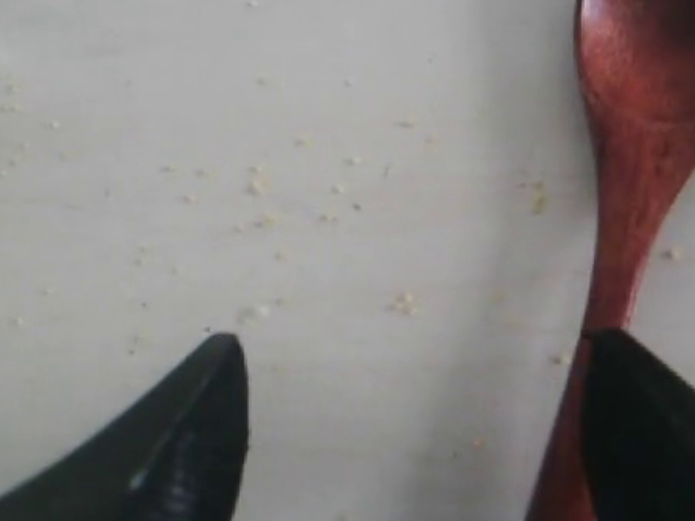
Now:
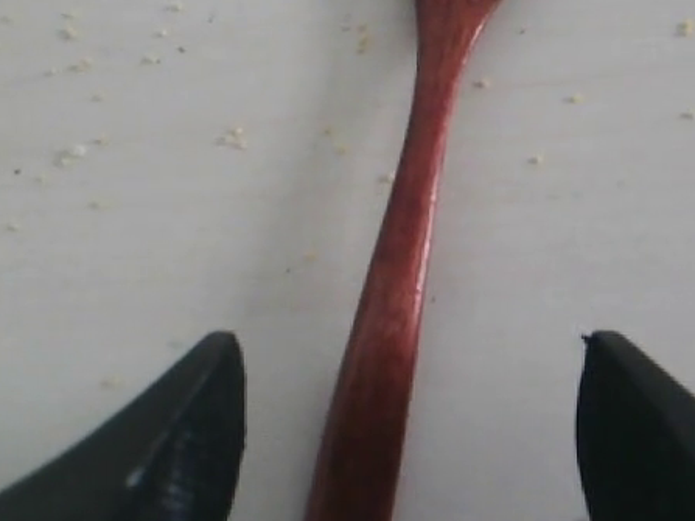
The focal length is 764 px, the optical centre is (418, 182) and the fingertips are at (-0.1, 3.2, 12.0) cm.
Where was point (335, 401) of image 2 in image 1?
out of view
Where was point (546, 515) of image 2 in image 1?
out of view
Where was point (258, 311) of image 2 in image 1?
[427, 495]
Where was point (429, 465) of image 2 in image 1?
out of view
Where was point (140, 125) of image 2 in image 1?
[317, 285]
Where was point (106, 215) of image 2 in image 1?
[284, 379]
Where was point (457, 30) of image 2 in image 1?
[644, 202]
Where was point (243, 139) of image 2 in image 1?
[413, 305]
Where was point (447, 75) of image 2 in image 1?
[631, 255]
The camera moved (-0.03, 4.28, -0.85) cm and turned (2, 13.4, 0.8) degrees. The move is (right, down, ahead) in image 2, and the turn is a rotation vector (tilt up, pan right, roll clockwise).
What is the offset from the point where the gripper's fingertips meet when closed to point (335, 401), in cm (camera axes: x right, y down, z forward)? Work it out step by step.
Same point in image 1: out of view, so can't triangulate
Depth ≈ 14.3 cm
Right of the camera = (x - centre x) * depth / focal length = (335 - 418) * 14.3 / 764 = -1.6 cm
Down from the camera = (y - centre y) * depth / focal length = (401 - 182) * 14.3 / 764 = 4.1 cm
Offset = (right, down, depth) - fingertips = (-1.6, 4.1, 14.3) - (-0.1, 3.2, 12.0) = (-1.5, 0.9, 2.3) cm
Between the fingers? no
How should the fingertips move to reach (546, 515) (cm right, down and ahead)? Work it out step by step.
Same point in image 1: out of view, so can't triangulate
Depth ≈ 14.6 cm
Right of the camera = (x - centre x) * depth / focal length = (546 - 418) * 14.6 / 764 = 2.4 cm
Down from the camera = (y - centre y) * depth / focal length = (515 - 182) * 14.6 / 764 = 6.4 cm
Offset = (right, down, depth) - fingertips = (2.4, 6.4, 14.6) - (-0.1, 3.2, 12.0) = (2.5, 3.2, 2.6) cm
Between the fingers? no
